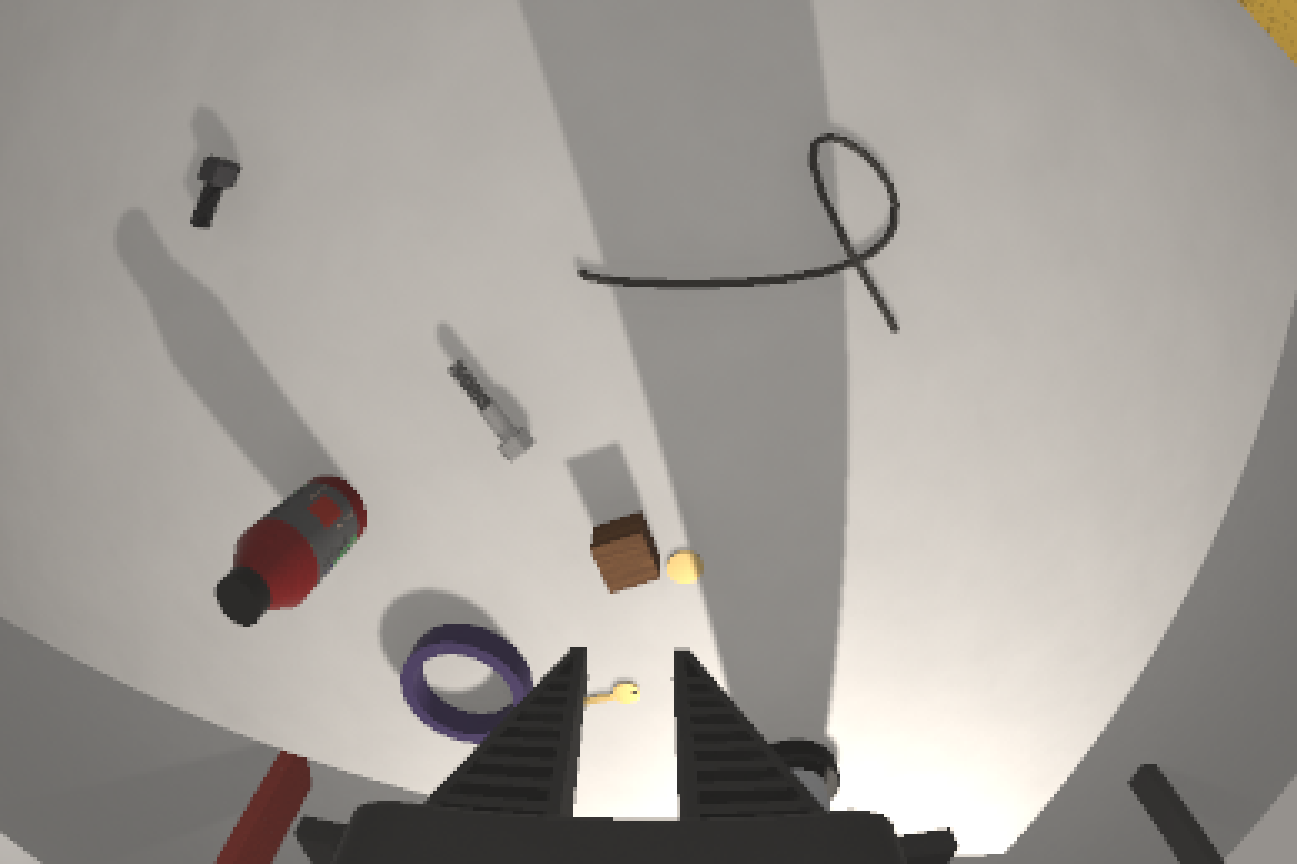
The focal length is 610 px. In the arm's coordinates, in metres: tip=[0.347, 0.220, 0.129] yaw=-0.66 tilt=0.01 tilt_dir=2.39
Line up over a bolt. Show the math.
Bolt: at (495, 415)
Where the gripper would land: (640, 443)
Offset right in the picture ≈ -0.084 m
Offset up in the picture ≈ 0.021 m
Picture right, in the arm's axes = (cos(yaw), sin(yaw)) = (cos(-0.66), sin(-0.66)) = (0.790, -0.613)
Picture up, in the arm's axes = (-sin(yaw), cos(yaw)) = (0.613, 0.790)
Move = offset right * picture right + offset up * picture up = -0.084 * (0.790, -0.613) + 0.021 * (0.613, 0.790) = (-0.053, 0.068) m
New position = tip + move = (0.347, 0.220) + (-0.053, 0.068) = (0.294, 0.288) m
Length of the move = sqrt((-0.053)^2 + 0.068^2) = 0.086 m
Lined up already (within 0.02 m)? 0.086 >= 0.02, so no
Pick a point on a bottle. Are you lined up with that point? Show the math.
Bottle: at (291, 548)
Where the gripper would land: (640, 443)
Offset right in the picture ≈ -0.190 m
Offset up in the picture ≈ -0.030 m
Picture right, in the arm's axes = (cos(yaw), sin(yaw)) = (cos(-0.66), sin(-0.66)) = (0.790, -0.613)
Picture up, in the arm's axes = (-sin(yaw), cos(yaw)) = (0.613, 0.790)
Move = offset right * picture right + offset up * picture up = -0.190 * (0.790, -0.613) + (-0.030) * (0.613, 0.790) = (-0.168, 0.093) m
New position = tip + move = (0.347, 0.220) + (-0.168, 0.093) = (0.179, 0.313) m
Length of the move = sqrt((-0.168)^2 + 0.093^2) = 0.192 m
Lined up (within 0.02 m)? 0.192 >= 0.02, so no
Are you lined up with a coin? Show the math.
Coin: at (685, 565)
Where the gripper would land: (640, 443)
Offset right in the picture ≈ 0.028 m
Offset up in the picture ≈ -0.081 m
Picture right, in the arm's axes = (cos(yaw), sin(yaw)) = (cos(-0.66), sin(-0.66)) = (0.790, -0.613)
Picture up, in the arm's axes = (-sin(yaw), cos(yaw)) = (0.613, 0.790)
Move = offset right * picture right + offset up * picture up = 0.028 * (0.790, -0.613) + (-0.081) * (0.613, 0.790) = (-0.028, -0.081) m
New position = tip + move = (0.347, 0.220) + (-0.028, -0.081) = (0.319, 0.139) m
Length of the move = sqrt((-0.028)^2 + (-0.081)^2) = 0.086 m
Lined up (within 0.02 m)? 0.086 >= 0.02, so no
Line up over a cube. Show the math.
Cube: at (625, 552)
Where the gripper would land: (640, 443)
Offset right in the picture ≈ -0.009 m
Offset up in the picture ≈ -0.055 m
Picture right, in the arm's axes = (cos(yaw), sin(yaw)) = (cos(-0.66), sin(-0.66)) = (0.790, -0.613)
Picture up, in the arm's axes = (-sin(yaw), cos(yaw)) = (0.613, 0.790)
Move = offset right * picture right + offset up * picture up = -0.009 * (0.790, -0.613) + (-0.055) * (0.613, 0.790) = (-0.041, -0.038) m
New position = tip + move = (0.347, 0.220) + (-0.041, -0.038) = (0.306, 0.182) m
Length of the move = sqrt((-0.041)^2 + (-0.038)^2) = 0.056 m
Lined up already (within 0.02 m)? 0.056 >= 0.02, so no
